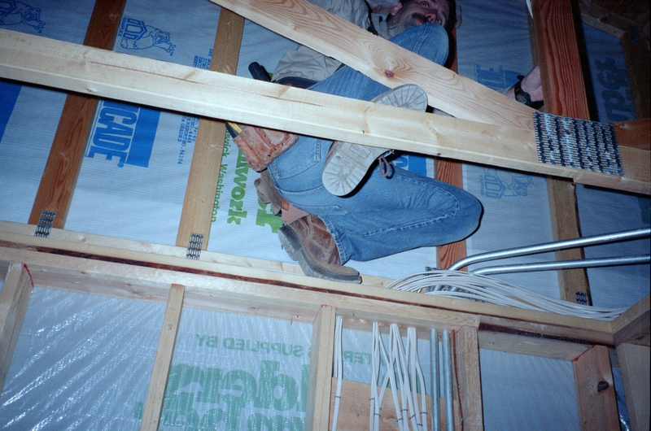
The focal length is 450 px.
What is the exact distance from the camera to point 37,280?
1.61m

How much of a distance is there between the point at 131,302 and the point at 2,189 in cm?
70

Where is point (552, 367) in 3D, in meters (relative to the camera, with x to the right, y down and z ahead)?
(0.95, 0.64, 1.88)

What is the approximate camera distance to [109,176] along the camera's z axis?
6.14ft

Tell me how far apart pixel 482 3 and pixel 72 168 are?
241 cm

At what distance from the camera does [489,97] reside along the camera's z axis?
1345mm

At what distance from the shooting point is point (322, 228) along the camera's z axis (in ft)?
5.52

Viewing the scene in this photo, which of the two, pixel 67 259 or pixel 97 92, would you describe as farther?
pixel 67 259

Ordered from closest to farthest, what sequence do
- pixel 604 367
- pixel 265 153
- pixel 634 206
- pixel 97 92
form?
pixel 97 92 < pixel 265 153 < pixel 604 367 < pixel 634 206

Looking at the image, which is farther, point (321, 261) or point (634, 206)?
point (634, 206)

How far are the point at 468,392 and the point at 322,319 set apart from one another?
1.86ft

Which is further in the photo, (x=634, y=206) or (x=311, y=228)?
(x=634, y=206)

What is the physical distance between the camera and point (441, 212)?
1.75 meters

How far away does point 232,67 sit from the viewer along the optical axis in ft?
7.02

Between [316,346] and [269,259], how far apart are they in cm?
44

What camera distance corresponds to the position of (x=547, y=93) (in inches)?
59.3

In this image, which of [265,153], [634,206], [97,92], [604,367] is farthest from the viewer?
[634,206]

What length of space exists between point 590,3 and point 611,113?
74 cm

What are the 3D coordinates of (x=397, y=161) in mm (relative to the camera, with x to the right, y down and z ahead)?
(349, -262, 2174)

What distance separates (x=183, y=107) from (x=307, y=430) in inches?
43.7

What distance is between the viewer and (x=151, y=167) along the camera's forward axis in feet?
6.31

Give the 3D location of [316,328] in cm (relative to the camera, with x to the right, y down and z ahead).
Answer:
(-3, 42, 166)

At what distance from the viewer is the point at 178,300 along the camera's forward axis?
5.10ft
